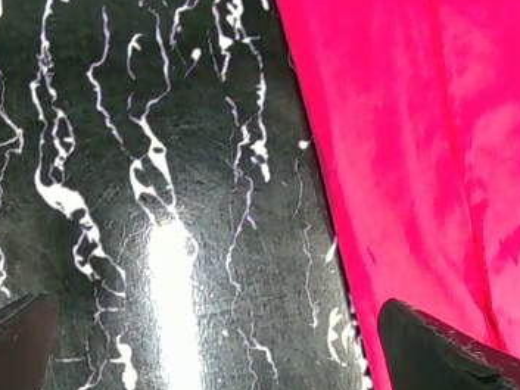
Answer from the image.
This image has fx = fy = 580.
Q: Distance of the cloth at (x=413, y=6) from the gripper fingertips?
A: Roughly 331 millimeters.
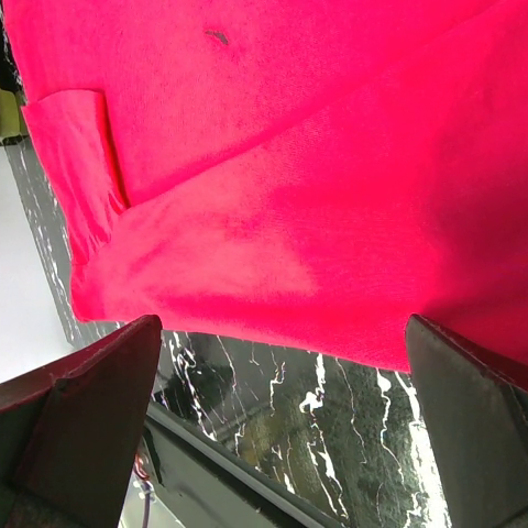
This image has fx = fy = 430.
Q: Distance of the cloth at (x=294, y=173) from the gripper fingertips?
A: Roughly 67 millimeters.
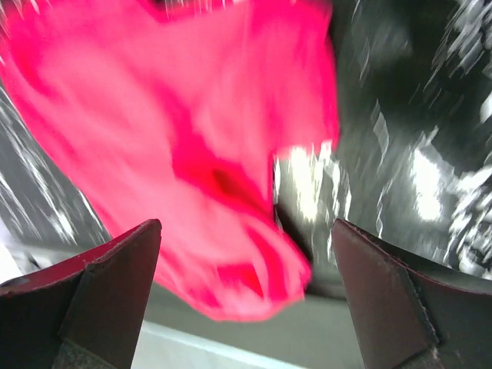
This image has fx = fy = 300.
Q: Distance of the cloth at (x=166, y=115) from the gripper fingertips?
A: Roughly 199 millimeters.
